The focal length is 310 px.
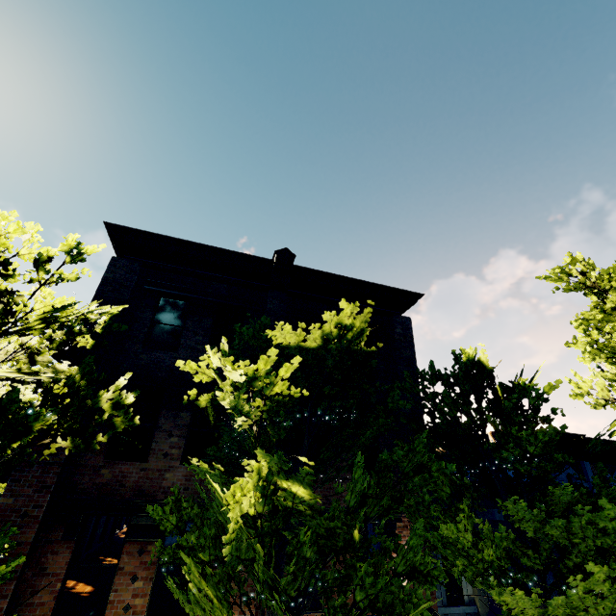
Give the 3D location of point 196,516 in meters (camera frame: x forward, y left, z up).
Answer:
(5.57, 2.01, -3.77)

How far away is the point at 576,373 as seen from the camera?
51.8 ft

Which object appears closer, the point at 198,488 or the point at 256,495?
the point at 256,495

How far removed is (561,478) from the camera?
1291 centimetres

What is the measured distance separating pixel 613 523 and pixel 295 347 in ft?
21.0

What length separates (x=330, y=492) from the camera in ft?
29.2

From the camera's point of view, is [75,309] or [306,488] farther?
[75,309]

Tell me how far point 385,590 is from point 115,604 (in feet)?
20.4

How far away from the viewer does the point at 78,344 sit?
8.51 m

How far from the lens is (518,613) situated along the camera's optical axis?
17.6 ft

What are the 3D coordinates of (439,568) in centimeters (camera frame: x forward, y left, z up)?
(415, -177, -351)

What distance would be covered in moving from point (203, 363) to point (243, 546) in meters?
3.16

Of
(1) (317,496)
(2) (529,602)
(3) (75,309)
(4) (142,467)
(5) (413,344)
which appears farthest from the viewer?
(5) (413,344)

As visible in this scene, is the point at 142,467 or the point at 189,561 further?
the point at 142,467

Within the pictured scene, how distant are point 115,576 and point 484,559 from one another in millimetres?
7739

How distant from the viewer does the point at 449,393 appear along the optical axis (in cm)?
803

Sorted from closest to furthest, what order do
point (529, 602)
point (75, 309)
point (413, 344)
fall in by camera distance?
1. point (529, 602)
2. point (75, 309)
3. point (413, 344)

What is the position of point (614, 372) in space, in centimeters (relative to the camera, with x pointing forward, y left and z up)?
(1262, -1257, -266)

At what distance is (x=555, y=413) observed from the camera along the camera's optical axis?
21.2 ft

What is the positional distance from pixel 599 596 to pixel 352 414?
4885 mm

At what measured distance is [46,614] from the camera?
20.7ft

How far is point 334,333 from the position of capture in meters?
6.41

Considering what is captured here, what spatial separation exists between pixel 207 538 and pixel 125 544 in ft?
11.0
